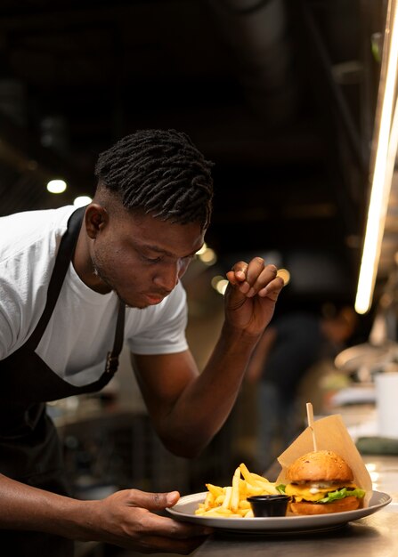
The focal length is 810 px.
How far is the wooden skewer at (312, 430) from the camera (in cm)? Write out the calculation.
Edges: (308, 402), (314, 452)
Actual span: about 9.6 cm
Span in pixels = sqrt((314 - 308)^2 + (452 - 402)^2) = 50 px
Distance = focal length * actual span / span in pixels = 810 * 9.6 / 50 = 155.5 cm
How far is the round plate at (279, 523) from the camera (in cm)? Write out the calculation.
Edges: (167, 509), (383, 508)
Actual span: about 35.4 cm
Span in pixels = sqrt((383 - 167)^2 + (509 - 508)^2) = 216 px
Distance = focal length * actual span / span in pixels = 810 * 35.4 / 216 = 132.8 cm
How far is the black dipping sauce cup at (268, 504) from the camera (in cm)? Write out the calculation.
Edges: (247, 500), (290, 499)
Actual span: about 7.1 cm
Span in pixels = sqrt((290 - 247)^2 + (500 - 499)^2) = 43 px
Distance = focal length * actual span / span in pixels = 810 * 7.1 / 43 = 133.7 cm
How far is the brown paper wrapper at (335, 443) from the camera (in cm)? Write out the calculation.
Edges: (276, 481), (372, 481)
Actual span: about 18.5 cm
Span in pixels = 372 - 276 = 96 px
Distance = focal length * actual span / span in pixels = 810 * 18.5 / 96 = 156.1 cm
